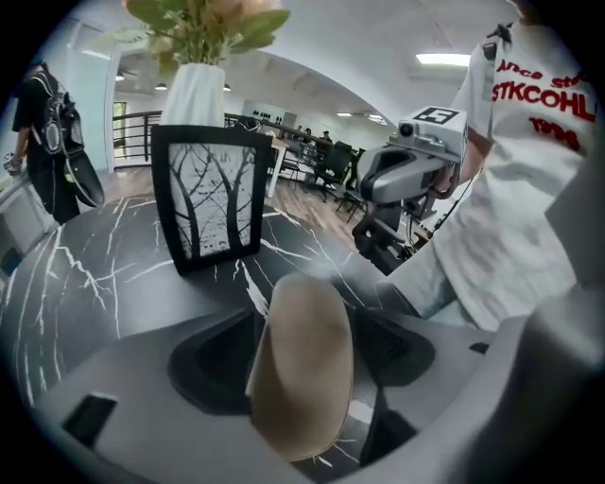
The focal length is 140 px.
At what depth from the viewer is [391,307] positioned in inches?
8.07

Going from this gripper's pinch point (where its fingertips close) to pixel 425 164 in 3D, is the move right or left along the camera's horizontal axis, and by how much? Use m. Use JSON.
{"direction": "right", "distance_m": 0.116}

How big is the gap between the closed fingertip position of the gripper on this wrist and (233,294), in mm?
97

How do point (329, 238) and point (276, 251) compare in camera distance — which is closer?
point (276, 251)

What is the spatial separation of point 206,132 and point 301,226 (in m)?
0.228

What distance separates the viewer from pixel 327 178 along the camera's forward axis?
7.554 feet

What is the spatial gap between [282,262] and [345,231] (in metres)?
1.728

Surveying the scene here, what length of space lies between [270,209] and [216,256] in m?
0.174

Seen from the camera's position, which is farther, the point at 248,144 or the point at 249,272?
the point at 249,272

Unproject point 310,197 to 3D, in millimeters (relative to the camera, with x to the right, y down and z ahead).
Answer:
(87, -715, 2304)

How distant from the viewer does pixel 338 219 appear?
202.0 centimetres

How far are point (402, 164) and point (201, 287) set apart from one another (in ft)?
0.824

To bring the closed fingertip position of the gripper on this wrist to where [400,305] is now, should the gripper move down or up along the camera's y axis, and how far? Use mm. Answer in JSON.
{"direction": "down", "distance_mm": 64}

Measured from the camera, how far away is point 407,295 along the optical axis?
0.232m

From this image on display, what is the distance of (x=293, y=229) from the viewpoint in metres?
0.280

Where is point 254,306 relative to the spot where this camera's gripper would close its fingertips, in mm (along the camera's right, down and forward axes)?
(-64, 21, 35)

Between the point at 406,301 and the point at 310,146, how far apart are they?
3.219 m

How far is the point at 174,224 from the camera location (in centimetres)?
11.0

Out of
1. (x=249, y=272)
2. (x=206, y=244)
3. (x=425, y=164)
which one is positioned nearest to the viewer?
(x=425, y=164)

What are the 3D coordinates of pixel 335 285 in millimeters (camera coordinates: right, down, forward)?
(45, 69, 206)

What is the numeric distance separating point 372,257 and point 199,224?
3.033 ft

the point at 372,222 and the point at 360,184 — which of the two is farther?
the point at 372,222

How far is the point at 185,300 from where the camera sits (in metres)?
0.119

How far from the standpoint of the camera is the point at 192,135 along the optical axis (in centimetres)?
8.2

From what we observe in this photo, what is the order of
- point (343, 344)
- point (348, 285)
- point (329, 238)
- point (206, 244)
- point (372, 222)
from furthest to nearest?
point (372, 222)
point (329, 238)
point (348, 285)
point (206, 244)
point (343, 344)

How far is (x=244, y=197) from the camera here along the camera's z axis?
0.150 m

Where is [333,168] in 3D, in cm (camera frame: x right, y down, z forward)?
(50.0, -128.0, 236.9)
